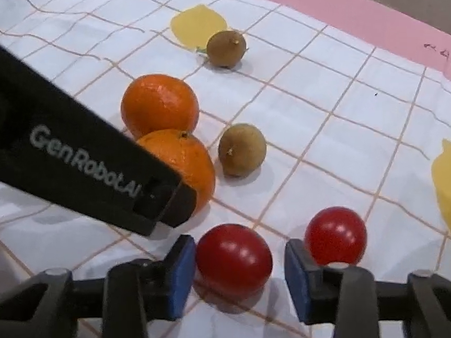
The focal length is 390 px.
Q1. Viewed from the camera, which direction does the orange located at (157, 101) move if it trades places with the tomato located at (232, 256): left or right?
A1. right

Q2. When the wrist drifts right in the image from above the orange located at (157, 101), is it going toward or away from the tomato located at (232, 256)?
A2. toward

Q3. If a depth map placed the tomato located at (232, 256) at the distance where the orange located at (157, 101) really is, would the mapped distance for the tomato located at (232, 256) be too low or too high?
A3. too high

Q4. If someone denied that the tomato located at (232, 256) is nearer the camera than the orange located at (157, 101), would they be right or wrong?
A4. wrong

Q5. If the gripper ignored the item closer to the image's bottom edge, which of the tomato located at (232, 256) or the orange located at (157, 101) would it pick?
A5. the orange

